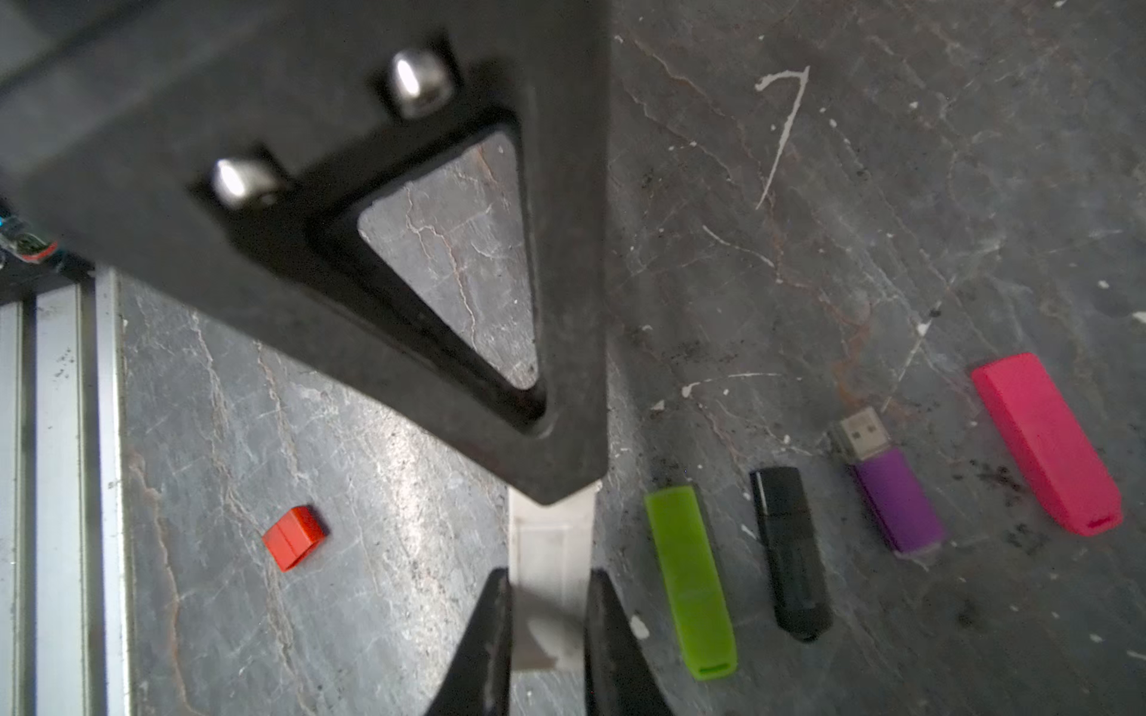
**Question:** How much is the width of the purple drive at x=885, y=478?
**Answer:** 2 cm.

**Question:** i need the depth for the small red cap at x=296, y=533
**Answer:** 16 cm.

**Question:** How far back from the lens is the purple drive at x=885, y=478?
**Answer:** 14 cm.

